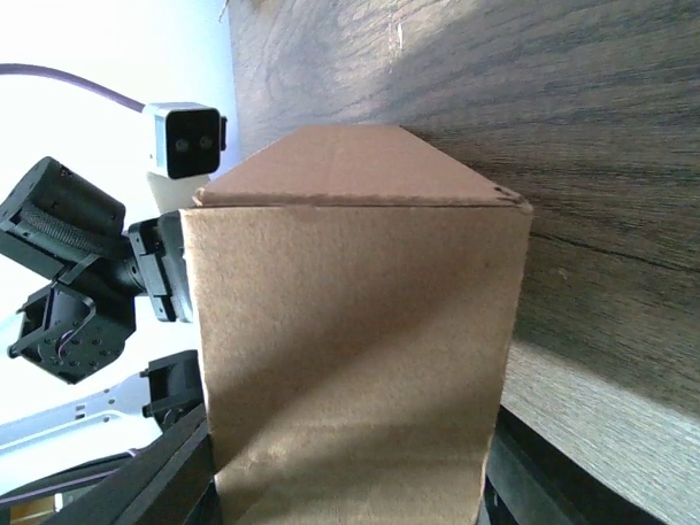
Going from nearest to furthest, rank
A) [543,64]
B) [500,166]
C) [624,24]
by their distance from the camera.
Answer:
[624,24], [543,64], [500,166]

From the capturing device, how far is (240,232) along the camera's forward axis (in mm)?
60

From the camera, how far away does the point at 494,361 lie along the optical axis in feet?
0.222

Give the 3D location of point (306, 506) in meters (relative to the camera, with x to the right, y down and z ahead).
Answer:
(-0.008, 0.043, 0.078)

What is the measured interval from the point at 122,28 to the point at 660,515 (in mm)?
779

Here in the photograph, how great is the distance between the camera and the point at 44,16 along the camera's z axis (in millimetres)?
602

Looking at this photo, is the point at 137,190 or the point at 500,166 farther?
the point at 137,190

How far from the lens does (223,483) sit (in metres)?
0.072

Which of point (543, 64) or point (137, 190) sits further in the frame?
point (137, 190)

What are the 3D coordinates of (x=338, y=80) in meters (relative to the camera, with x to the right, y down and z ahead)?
(-0.008, -0.121, 0.300)

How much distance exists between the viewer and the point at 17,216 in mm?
277

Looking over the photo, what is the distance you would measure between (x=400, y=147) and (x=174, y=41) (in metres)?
0.682

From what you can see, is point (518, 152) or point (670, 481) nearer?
point (670, 481)

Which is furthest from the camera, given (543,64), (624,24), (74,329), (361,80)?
(74,329)

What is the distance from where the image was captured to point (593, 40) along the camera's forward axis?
4.97 inches

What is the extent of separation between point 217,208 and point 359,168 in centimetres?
3.3

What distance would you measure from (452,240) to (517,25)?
126 mm

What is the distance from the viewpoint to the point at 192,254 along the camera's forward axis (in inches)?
2.40

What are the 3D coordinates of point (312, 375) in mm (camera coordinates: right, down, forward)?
(-6, 17, 68)

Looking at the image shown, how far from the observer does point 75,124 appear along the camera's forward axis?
640mm

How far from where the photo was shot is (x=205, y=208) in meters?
0.059

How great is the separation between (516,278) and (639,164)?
82 millimetres
